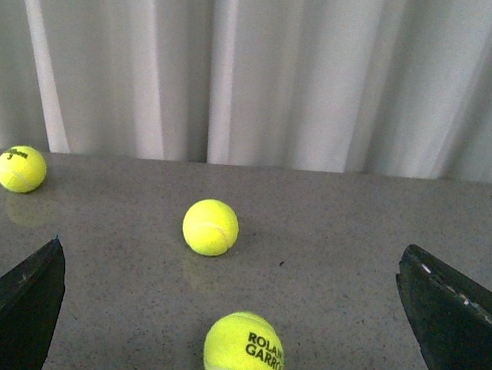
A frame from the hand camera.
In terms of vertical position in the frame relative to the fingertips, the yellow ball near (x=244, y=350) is further down.
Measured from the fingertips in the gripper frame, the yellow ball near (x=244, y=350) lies 1.3 inches to the right, 8.5 inches down and 4.9 inches forward.
